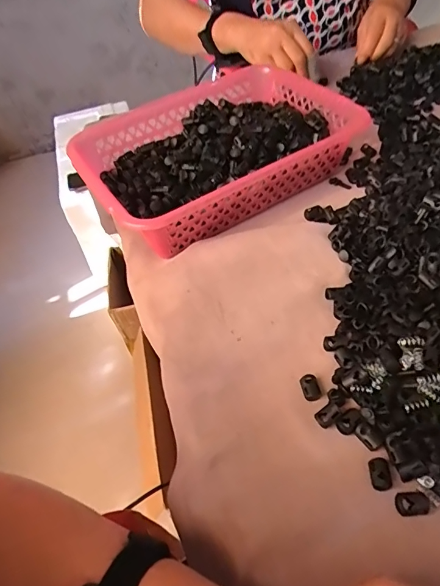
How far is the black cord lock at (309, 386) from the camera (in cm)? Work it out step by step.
Opposite edges: (306, 374), (315, 401)
True size ≈ 2.3 cm
Apparent size = √((315 - 306)² + (401 - 374)²) = 28 px
Focal length ≈ 420 px
Distance = focal length × true size / apparent size = 420 × 2.3 / 28 = 34.5 cm
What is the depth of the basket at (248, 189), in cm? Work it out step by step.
Opposite edges: (105, 211), (340, 94)
True size ≈ 31.0 cm
Apparent size = √((340 - 105)² + (211 - 94)²) = 263 px
Distance = focal length × true size / apparent size = 420 × 31.0 / 263 = 49.5 cm
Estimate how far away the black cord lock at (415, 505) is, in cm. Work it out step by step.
Opposite edges: (394, 504), (431, 504)
True size ≈ 2.4 cm
Apparent size = 431 - 394 = 37 px
Distance = focal length × true size / apparent size = 420 × 2.4 / 37 = 27.2 cm
